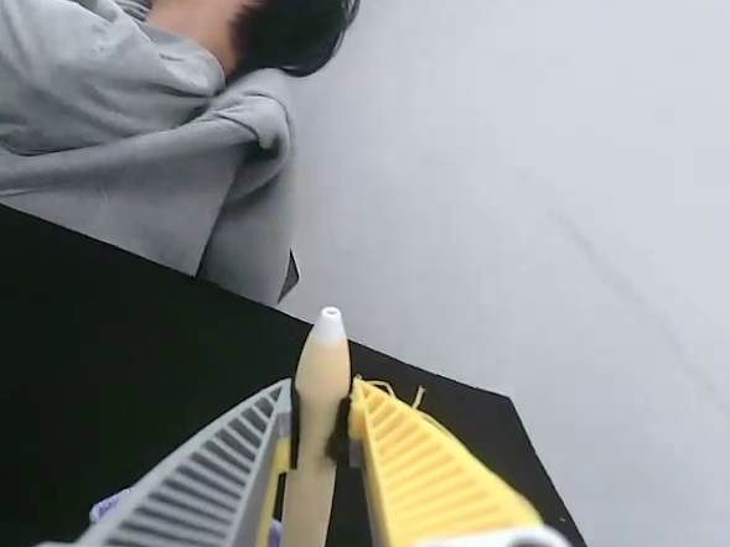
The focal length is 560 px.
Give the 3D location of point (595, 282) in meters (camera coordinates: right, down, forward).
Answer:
(0.339, 0.013, 0.846)

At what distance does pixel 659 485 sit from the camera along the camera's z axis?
0.73 metres

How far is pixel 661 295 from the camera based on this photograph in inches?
30.77

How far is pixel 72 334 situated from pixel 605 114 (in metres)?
0.84

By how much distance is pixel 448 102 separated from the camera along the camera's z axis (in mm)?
1177

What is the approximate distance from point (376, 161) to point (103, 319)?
0.93m

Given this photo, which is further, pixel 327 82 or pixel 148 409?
pixel 327 82

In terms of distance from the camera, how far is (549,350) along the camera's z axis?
2.830 ft

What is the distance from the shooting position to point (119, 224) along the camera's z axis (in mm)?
523

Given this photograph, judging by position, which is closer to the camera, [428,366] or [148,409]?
[148,409]

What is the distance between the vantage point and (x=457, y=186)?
107.9 centimetres

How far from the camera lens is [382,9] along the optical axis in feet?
4.77

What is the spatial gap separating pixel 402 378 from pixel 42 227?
1.340 ft

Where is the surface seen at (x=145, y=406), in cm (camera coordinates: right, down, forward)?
(-15.7, 9.5, 40.1)

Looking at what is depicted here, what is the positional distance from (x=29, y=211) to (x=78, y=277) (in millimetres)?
96

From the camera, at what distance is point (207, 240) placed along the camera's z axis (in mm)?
603

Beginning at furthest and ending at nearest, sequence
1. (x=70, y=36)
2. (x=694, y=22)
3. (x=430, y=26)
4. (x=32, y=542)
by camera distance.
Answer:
(x=430, y=26)
(x=694, y=22)
(x=70, y=36)
(x=32, y=542)

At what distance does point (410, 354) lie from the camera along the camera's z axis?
1.03 meters

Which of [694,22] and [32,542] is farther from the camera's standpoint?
[694,22]

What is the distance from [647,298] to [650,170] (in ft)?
0.63

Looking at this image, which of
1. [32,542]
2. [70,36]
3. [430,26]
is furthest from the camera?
[430,26]

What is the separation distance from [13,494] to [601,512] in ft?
2.33

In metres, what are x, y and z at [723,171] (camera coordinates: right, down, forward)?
(0.479, -0.137, 0.771)
